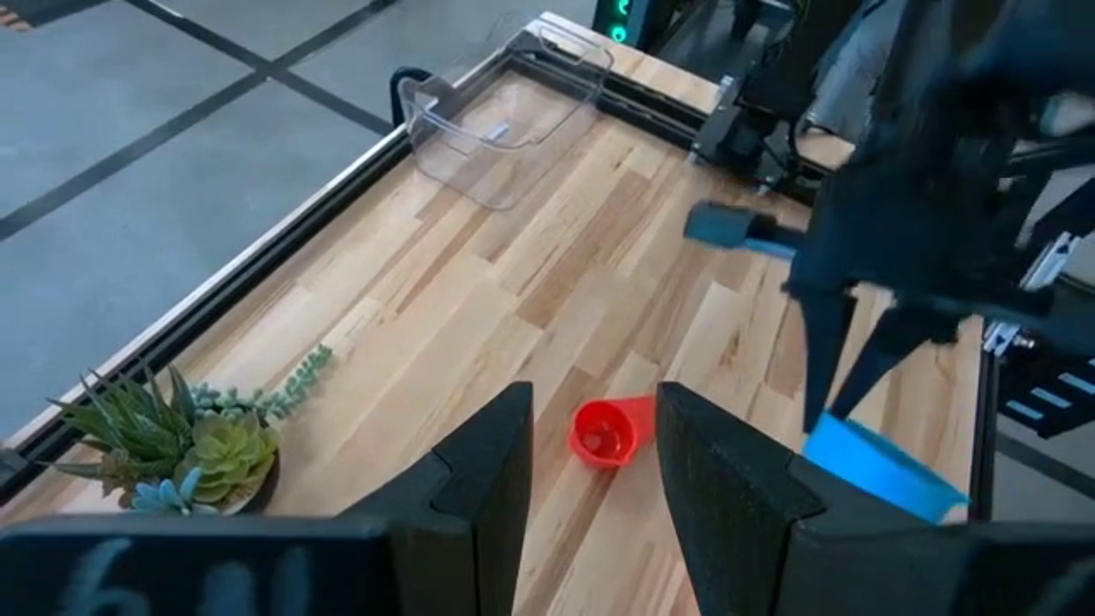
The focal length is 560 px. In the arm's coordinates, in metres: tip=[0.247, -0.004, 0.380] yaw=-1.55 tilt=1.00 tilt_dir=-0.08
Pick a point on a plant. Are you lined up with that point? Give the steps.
Plant: at (233, 447)
Spot straight below the gripper: below the image
Offset right in the image ≈ -0.201 m
Offset up in the image ≈ 0.111 m
Image right, in the arm's axes = (cos(yaw), sin(yaw)) = (cos(-1.55), sin(-1.55)) = (0.021, -1.000)
Image up, in the arm's axes = (-sin(yaw), cos(yaw)) = (1.000, 0.021)
Move = offset right * image right + offset up * image up = -0.201 * (0.021, -1.000) + 0.111 * (1.000, 0.021) = (0.107, 0.203) m
Goal = tip + move = (0.247, -0.004) + (0.107, 0.203) = (0.354, 0.199) m
Distance to move = sqrt(0.107^2 + 0.203^2) = 0.229 m
Lined up (within 0.02 m)? 0.229 >= 0.02, so no
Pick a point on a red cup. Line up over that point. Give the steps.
Red cup: at (613, 421)
Spot straight below the gripper: below the image
Offset right in the image ≈ 0.100 m
Offset up in the image ≈ 0.177 m
Image right, in the arm's axes = (cos(yaw), sin(yaw)) = (cos(-1.55), sin(-1.55)) = (0.021, -1.000)
Image up, in the arm's axes = (-sin(yaw), cos(yaw)) = (1.000, 0.021)
Move = offset right * image right + offset up * image up = 0.100 * (0.021, -1.000) + 0.177 * (1.000, 0.021) = (0.179, -0.096) m
Goal = tip + move = (0.247, -0.004) + (0.179, -0.096) = (0.426, -0.100) m
Distance to move = sqrt(0.179^2 + (-0.096)^2) = 0.203 m
Lined up before moving (within 0.02 m)? 0.203 >= 0.02, so no
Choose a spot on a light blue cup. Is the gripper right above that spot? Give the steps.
Light blue cup: at (849, 450)
Spot straight below the gripper: below the image
Offset right in the image ≈ 0.140 m
Offset up in the image ≈ 0.046 m
Image right, in the arm's axes = (cos(yaw), sin(yaw)) = (cos(-1.55), sin(-1.55)) = (0.021, -1.000)
Image up, in the arm's axes = (-sin(yaw), cos(yaw)) = (1.000, 0.021)
Move = offset right * image right + offset up * image up = 0.140 * (0.021, -1.000) + 0.046 * (1.000, 0.021) = (0.049, -0.139) m
Goal = tip + move = (0.247, -0.004) + (0.049, -0.139) = (0.296, -0.143) m
Distance to move = sqrt(0.049^2 + (-0.139)^2) = 0.147 m
Lined up (within 0.02 m)? 0.147 >= 0.02, so no
